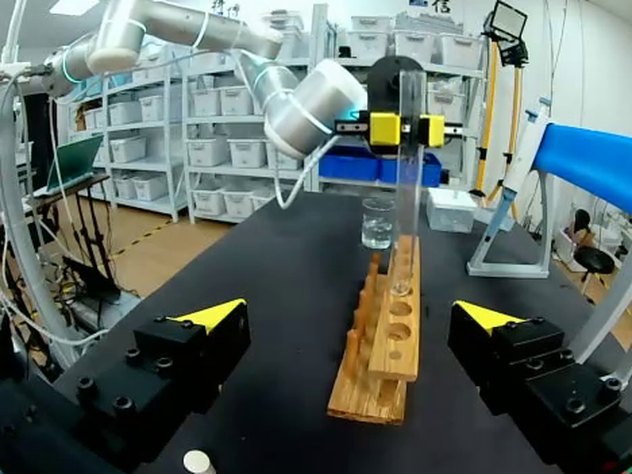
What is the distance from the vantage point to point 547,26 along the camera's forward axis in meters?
1.365

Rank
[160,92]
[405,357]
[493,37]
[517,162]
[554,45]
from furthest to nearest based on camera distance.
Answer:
1. [160,92]
2. [554,45]
3. [493,37]
4. [517,162]
5. [405,357]

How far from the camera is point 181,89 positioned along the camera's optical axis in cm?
238.9

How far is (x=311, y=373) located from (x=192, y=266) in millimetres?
296

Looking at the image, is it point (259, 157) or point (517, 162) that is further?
point (259, 157)

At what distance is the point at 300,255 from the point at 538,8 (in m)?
2.975

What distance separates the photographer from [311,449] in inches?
7.65

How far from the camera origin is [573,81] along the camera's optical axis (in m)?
1.510

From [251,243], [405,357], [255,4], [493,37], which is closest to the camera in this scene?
[405,357]

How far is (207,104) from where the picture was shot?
6.886ft

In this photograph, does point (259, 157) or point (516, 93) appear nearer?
point (516, 93)

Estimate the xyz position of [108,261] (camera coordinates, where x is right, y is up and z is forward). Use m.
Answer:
(-1.628, -0.238, 1.791)

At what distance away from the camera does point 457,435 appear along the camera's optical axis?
187mm

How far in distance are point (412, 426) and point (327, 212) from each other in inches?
22.08

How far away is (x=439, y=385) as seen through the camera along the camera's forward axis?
0.246 metres

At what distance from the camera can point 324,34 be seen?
1.613 meters

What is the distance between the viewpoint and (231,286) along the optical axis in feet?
1.376

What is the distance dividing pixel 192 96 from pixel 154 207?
3.854 ft

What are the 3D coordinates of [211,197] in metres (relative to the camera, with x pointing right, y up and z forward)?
(-0.899, 0.314, 2.306)

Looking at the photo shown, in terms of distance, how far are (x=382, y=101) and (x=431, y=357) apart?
11.45 inches

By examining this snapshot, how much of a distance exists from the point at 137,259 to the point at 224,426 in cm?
213.9

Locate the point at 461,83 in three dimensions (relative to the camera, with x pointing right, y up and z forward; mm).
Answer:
(878, 938, 1398)

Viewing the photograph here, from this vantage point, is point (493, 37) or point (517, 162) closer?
point (517, 162)
